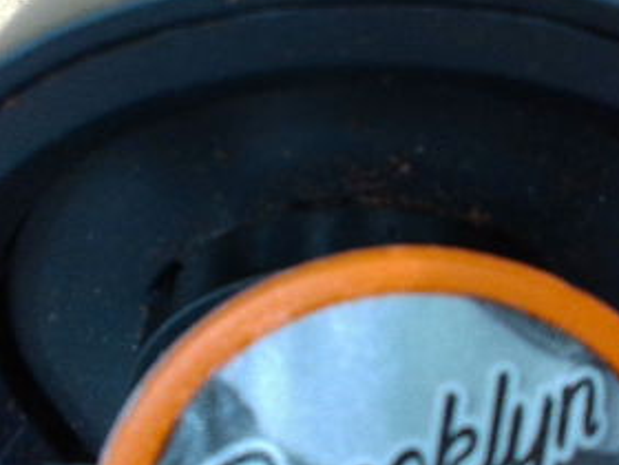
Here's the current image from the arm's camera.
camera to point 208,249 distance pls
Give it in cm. Its depth is about 7.8 cm.
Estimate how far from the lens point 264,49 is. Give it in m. The depth is 0.053 m.
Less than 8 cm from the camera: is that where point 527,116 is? yes
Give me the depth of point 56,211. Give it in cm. Depth: 7.6 cm.
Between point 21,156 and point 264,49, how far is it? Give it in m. Roughly 0.025 m.
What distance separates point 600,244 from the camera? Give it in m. Approximately 0.075 m.
